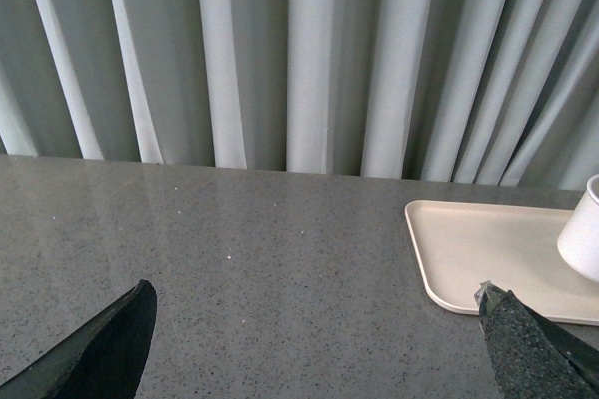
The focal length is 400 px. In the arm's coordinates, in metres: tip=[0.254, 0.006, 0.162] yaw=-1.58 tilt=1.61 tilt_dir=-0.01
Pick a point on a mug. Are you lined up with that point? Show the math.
Mug: pixel (584, 230)
Spot straight below the gripper: below the image
Gap right in the image ≈ 0.288 m
Gap up in the image ≈ 0.247 m
Image right, in the arm's axes = (cos(yaw), sin(yaw)) = (cos(-1.58), sin(-1.58)) = (-0.009, -1.000)
Image up, in the arm's axes = (-sin(yaw), cos(yaw)) = (1.000, -0.009)
Move = gap right · image right + gap up · image up = 0.288 · (-0.009, -1.000) + 0.247 · (1.000, -0.009) = (0.244, -0.290) m
New position = tip + move = (0.254, 0.006) + (0.244, -0.290) = (0.498, -0.284) m
Distance to move = √(0.244² + (-0.290)²) = 0.379 m
Lined up (within 0.02 m)? 0.379 ≥ 0.02, so no
